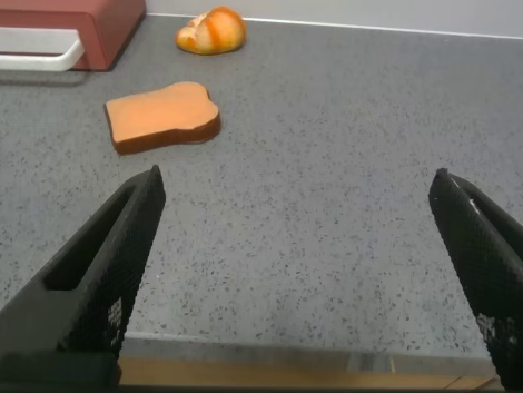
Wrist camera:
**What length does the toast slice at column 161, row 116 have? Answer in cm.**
11.6 centimetres.

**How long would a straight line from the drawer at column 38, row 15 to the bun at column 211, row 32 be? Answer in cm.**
21.6 centimetres.

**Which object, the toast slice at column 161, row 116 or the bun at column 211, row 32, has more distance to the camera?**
The bun.

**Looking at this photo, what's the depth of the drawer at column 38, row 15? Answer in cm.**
43.5 centimetres.

